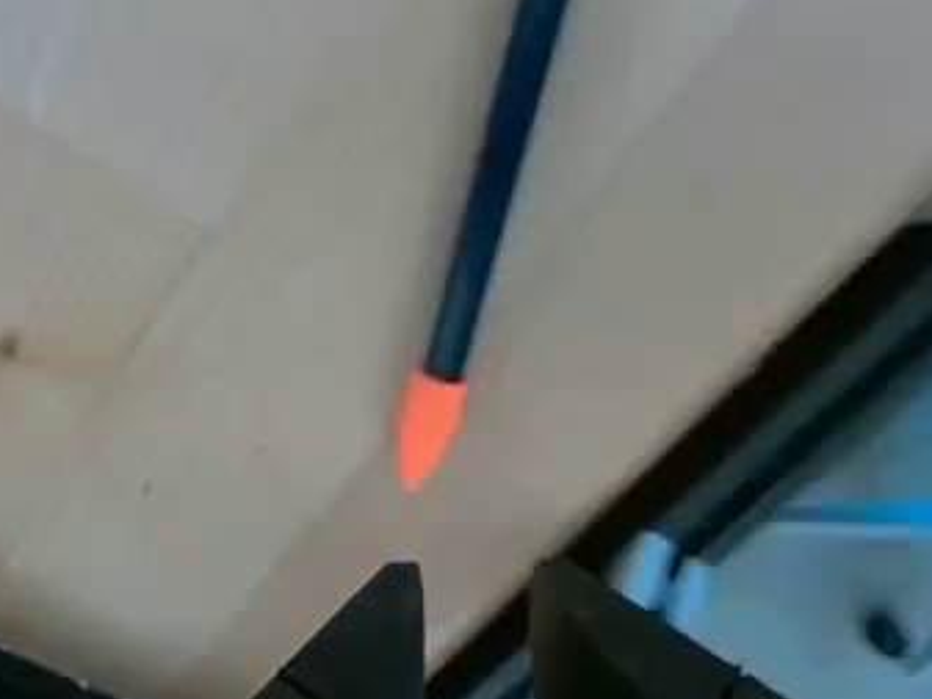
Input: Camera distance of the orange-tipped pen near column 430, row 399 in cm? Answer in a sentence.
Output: Its depth is about 16.4 centimetres.
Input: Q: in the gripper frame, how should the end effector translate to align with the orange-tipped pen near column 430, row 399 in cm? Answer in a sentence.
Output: Move 0.2 centimetres left and 0.9 centimetres up to align with the orange-tipped pen near column 430, row 399.
